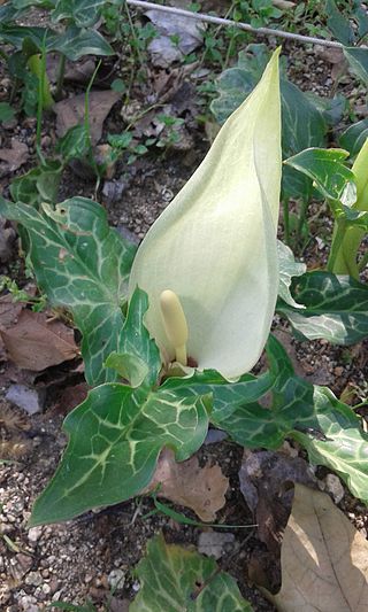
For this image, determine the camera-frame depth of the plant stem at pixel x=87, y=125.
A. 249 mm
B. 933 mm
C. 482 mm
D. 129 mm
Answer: B.
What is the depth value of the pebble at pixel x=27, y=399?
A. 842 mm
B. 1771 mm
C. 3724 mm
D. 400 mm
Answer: A.
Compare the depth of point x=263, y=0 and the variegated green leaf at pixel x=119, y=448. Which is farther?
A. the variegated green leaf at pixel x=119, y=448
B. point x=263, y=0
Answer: B.
